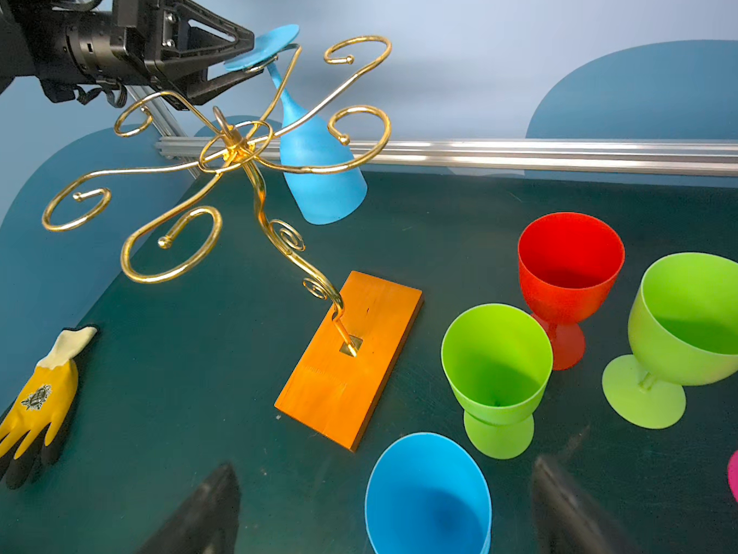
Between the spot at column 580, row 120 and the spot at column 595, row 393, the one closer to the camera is the spot at column 595, row 393.
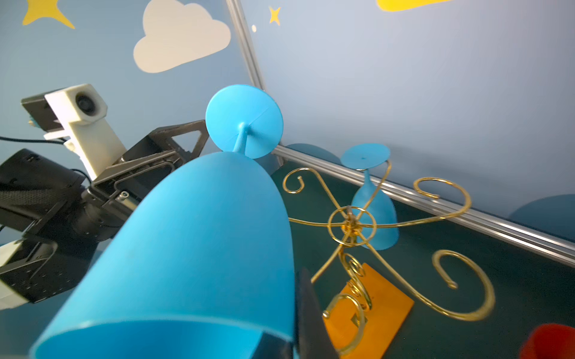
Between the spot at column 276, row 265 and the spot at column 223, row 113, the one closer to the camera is the spot at column 276, row 265.
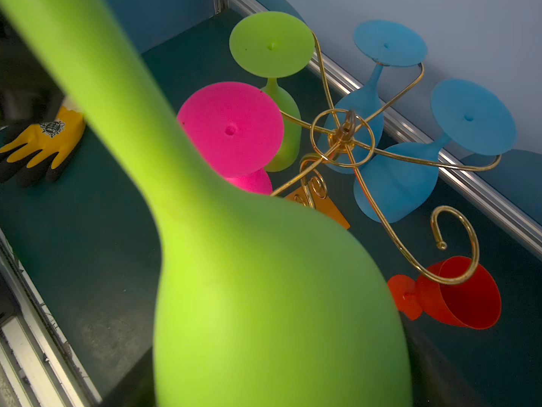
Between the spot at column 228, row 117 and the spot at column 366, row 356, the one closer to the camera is the spot at column 366, row 356.
